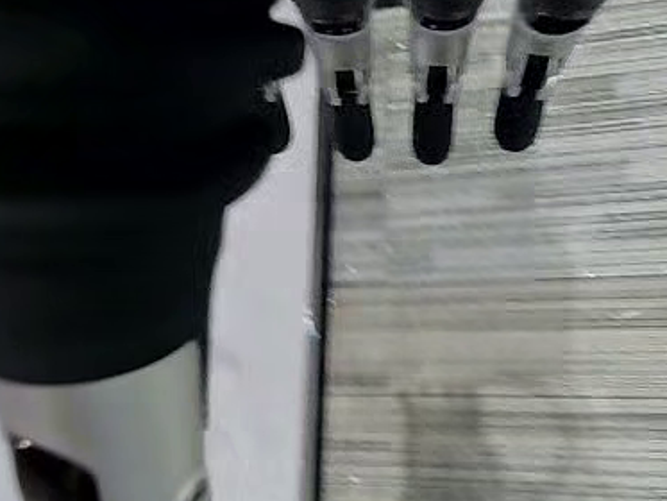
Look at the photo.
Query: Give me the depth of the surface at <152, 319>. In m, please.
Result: 0.07 m
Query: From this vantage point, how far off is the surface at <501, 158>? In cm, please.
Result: 67 cm
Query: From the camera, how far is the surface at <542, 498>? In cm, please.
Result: 54 cm
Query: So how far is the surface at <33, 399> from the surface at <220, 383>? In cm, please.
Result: 39 cm
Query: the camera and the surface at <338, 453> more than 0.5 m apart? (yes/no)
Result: Yes
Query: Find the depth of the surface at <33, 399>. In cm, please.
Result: 7 cm
